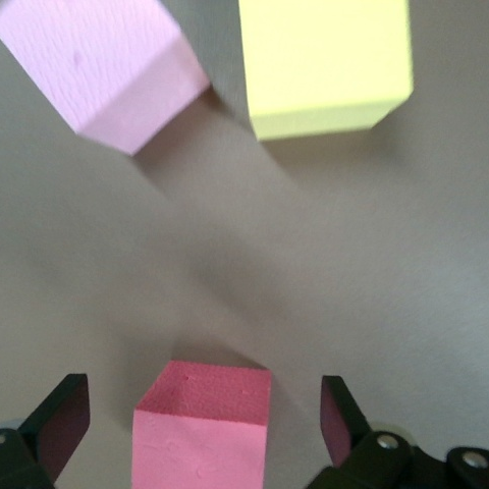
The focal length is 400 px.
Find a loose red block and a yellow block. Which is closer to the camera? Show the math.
Loose red block: at (201, 434), depth ≈ 17.0 cm
Yellow block: at (323, 61), depth ≈ 14.5 cm
Depths: 14.5 < 17.0
Closer: yellow block
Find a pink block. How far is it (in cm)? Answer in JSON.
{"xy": [98, 67], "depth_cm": 15.8}
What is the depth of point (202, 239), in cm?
22.2
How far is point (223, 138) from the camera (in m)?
0.213
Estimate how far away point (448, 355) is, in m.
0.211
